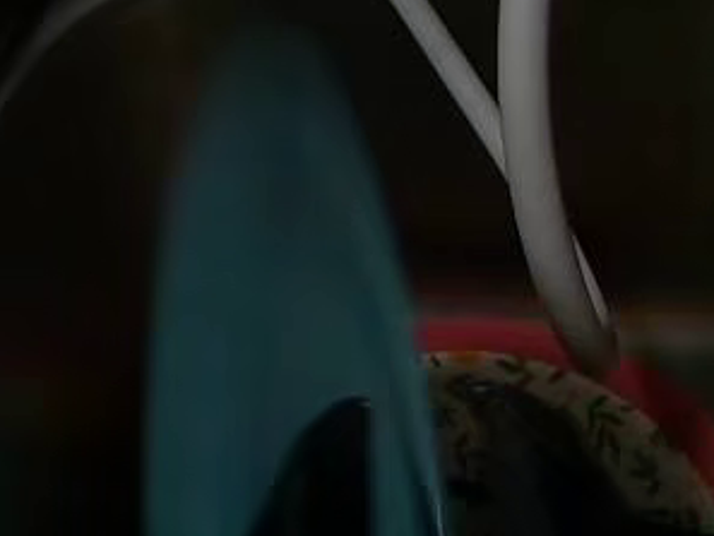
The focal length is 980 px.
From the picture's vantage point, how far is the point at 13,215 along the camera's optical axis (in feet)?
0.906

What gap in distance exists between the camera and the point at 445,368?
0.395 m

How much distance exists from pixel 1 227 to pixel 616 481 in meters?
0.232

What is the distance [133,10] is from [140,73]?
2.1 cm

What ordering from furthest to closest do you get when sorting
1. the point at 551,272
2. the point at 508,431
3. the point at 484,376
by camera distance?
the point at 484,376, the point at 551,272, the point at 508,431

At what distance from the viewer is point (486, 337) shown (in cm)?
40.1

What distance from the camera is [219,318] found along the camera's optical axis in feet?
0.696

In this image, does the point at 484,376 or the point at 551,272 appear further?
the point at 484,376

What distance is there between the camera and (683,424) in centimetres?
36.5

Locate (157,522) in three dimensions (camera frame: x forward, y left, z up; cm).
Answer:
(22.6, 4.7, -5.9)

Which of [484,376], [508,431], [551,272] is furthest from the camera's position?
[484,376]

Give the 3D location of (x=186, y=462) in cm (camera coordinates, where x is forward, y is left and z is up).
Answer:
(21.9, 3.9, -4.4)

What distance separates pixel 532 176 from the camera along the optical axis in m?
0.210

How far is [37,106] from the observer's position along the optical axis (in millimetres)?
292

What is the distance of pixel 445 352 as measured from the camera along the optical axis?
0.400 metres

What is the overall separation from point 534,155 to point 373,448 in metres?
0.126

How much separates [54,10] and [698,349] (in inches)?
11.21

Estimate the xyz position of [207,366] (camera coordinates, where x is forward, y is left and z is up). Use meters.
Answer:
(0.215, 0.033, -0.022)

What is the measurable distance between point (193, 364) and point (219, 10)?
16.4 cm

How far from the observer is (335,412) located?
0.098 m

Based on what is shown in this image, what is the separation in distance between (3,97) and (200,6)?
85mm

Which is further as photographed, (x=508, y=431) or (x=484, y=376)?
(x=484, y=376)
